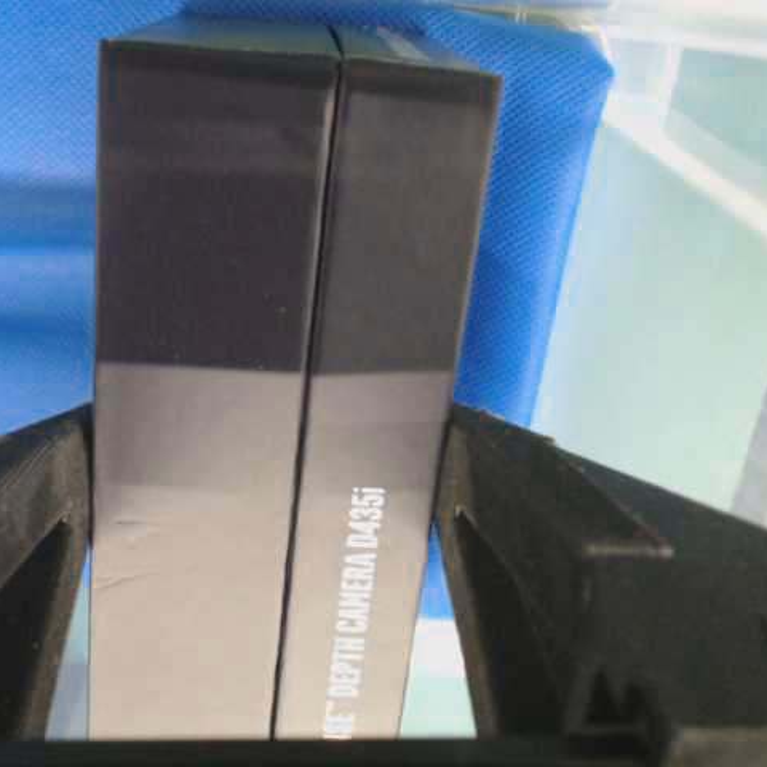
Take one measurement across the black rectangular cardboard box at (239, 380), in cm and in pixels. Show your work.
Physical span: about 4.8 cm
Opposite edges: (97, 378), (453, 384)
Apparent span = sqrt((453 - 97)^2 + (384 - 378)^2) = 356 px
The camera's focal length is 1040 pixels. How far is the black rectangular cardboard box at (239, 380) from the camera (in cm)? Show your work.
Distance from the camera = focal length * physical span / apparent span = 1040 * 4.8 / 356 = 14.0 cm
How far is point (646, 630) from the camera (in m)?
0.087
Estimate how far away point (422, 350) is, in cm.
13.8
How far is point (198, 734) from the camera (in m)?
0.167
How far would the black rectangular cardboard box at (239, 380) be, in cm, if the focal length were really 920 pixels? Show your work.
Distance from the camera = focal length * physical span / apparent span = 920 * 4.8 / 356 = 12.4 cm
